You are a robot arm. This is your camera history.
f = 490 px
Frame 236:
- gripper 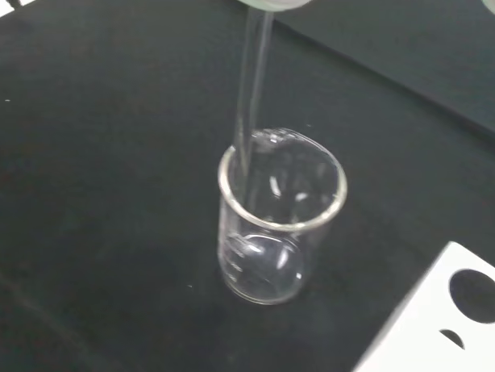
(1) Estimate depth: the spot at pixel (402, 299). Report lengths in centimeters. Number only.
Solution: 33.4
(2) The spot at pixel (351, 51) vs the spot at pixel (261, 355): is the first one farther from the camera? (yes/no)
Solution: Yes.
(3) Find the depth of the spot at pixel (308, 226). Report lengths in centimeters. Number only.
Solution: 24.4
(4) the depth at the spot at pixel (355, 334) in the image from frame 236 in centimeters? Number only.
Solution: 31.5
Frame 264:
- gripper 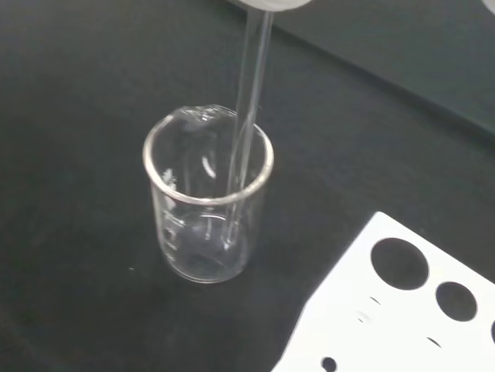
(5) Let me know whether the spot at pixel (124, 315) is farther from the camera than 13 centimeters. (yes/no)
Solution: Yes.
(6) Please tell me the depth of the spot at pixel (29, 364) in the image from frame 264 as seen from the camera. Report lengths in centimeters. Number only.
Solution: 28.2
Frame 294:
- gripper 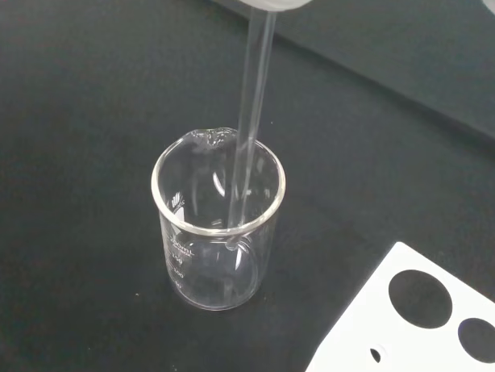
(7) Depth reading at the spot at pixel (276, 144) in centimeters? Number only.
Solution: 40.2
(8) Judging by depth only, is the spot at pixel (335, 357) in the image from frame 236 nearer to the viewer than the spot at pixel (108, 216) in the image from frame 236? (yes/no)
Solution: Yes.
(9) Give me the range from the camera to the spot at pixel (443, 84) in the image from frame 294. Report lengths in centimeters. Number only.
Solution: 46.6
